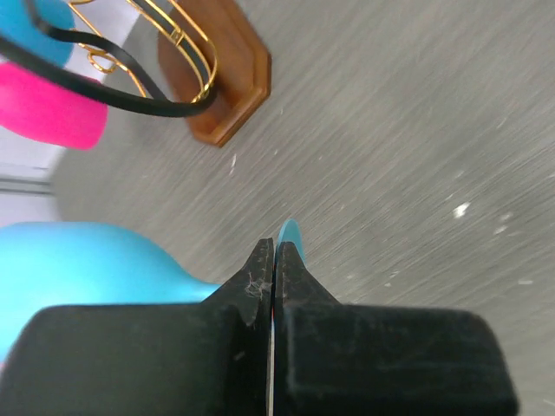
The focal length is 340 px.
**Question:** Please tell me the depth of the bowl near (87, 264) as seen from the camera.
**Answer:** 16.9cm

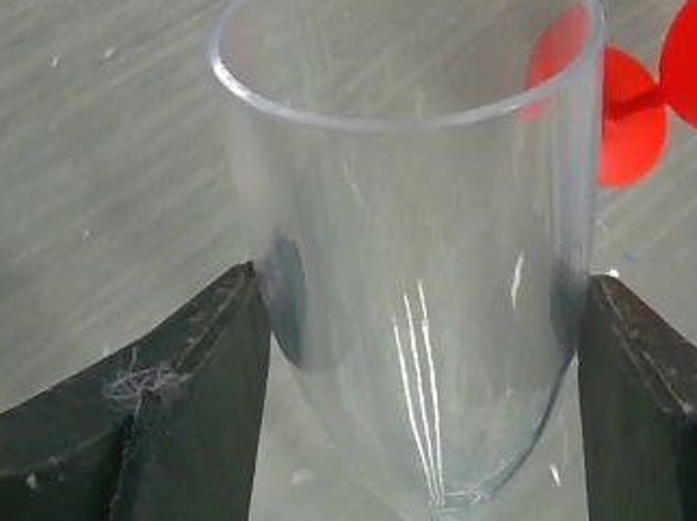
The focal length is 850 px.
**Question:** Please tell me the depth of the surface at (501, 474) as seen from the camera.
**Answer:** 14.1cm

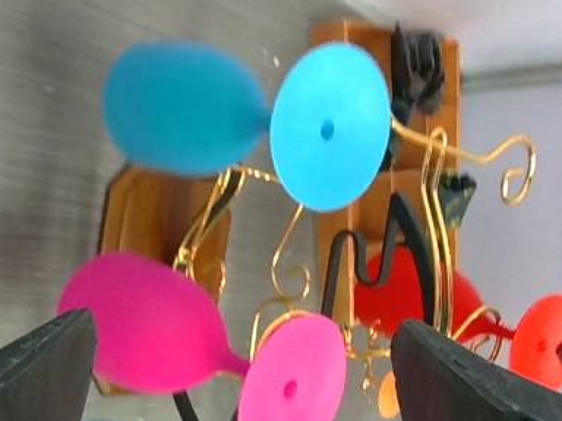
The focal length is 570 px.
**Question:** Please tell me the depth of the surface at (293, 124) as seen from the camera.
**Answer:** 31.6cm

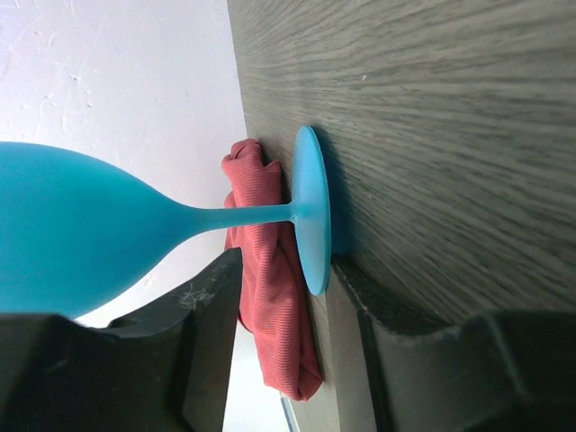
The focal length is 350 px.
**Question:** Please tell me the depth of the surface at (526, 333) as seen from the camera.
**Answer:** 3.4cm

